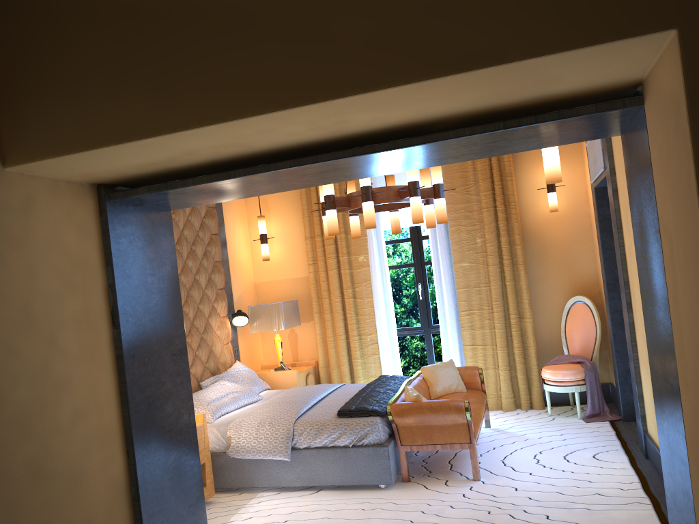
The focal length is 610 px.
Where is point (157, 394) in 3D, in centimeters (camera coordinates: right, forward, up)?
(-102, 321, -63)

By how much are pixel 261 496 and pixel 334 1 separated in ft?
12.3

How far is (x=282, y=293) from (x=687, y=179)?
578 centimetres

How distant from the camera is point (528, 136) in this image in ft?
8.60

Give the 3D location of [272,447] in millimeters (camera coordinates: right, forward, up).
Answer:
(-593, 4631, -1321)

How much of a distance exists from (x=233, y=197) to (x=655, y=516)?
3.04m

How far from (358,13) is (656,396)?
2.12 m

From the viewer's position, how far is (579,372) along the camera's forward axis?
226 inches

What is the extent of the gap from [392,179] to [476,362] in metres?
2.35

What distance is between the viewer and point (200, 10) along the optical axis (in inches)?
86.8

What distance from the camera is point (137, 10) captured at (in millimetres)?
2277

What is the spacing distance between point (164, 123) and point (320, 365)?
5.00 meters

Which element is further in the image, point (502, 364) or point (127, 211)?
point (502, 364)

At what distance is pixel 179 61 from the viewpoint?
7.32 feet

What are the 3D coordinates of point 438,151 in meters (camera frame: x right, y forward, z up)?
(0.40, 2.73, 0.55)

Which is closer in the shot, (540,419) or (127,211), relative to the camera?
(127,211)

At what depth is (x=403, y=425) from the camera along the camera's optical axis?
15.0 ft

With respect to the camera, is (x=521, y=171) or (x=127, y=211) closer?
(x=127, y=211)

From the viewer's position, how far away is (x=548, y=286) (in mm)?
6463

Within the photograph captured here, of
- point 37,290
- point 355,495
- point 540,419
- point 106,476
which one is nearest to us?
point 37,290

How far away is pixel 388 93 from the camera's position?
2.07 metres

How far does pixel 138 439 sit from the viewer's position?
119 inches

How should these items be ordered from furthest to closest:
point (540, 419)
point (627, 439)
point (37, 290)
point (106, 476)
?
1. point (540, 419)
2. point (627, 439)
3. point (106, 476)
4. point (37, 290)
